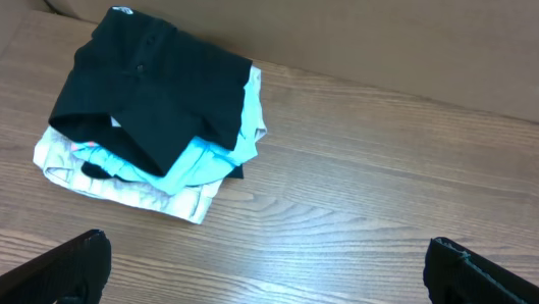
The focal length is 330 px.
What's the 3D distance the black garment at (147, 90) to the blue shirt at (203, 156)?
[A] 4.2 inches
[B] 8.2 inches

A

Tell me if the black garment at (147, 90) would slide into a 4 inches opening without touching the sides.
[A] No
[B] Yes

A

